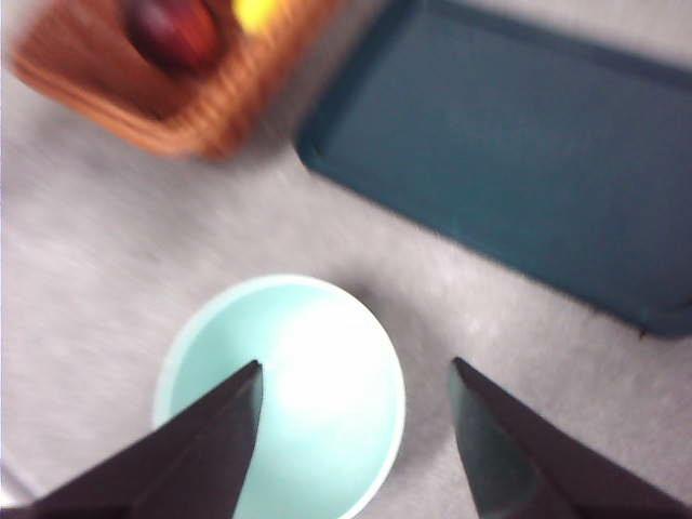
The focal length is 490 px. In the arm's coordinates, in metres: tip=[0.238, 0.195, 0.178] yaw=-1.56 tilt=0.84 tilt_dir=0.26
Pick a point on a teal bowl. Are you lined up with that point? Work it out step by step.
Teal bowl: at (330, 431)
Spot straight below the gripper: (431, 433)
Gap right in the picture ~ -0.053 m
Gap up in the picture ~ 0.001 m
Picture right, in the arm's axes = (cos(yaw), sin(yaw)) = (cos(-1.56), sin(-1.56)) = (0.011, -1.000)
Picture up, in the arm's axes = (-sin(yaw), cos(yaw)) = (1.000, 0.011)
Move = gap right * picture right + gap up * picture up = -0.053 * (0.011, -1.000) + 0.001 * (1.000, 0.011) = (0.000, 0.053) m
Goal = tip + move = (0.238, 0.195) + (0.000, 0.053) = (0.238, 0.248) m
Length of the move = sqrt(0.000**2 + 0.053**2) = 0.053 m
Lined up (within 0.02 m)? 0.053 >= 0.02, so no
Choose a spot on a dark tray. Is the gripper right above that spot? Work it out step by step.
Dark tray: at (532, 143)
Spot straight below the gripper: (431, 433)
Gap right in the picture ~ 0.073 m
Gap up in the picture ~ 0.166 m
Picture right, in the arm's axes = (cos(yaw), sin(yaw)) = (cos(-1.56), sin(-1.56)) = (0.011, -1.000)
Picture up, in the arm's axes = (-sin(yaw), cos(yaw)) = (1.000, 0.011)
Move = gap right * picture right + gap up * picture up = 0.073 * (0.011, -1.000) + 0.166 * (1.000, 0.011) = (0.167, -0.071) m
Goal = tip + move = (0.238, 0.195) + (0.167, -0.071) = (0.405, 0.124) m
Length of the move = sqrt(0.167**2 + (-0.071)**2) = 0.181 m
Lined up (within 0.02 m)? 0.181 >= 0.02, so no
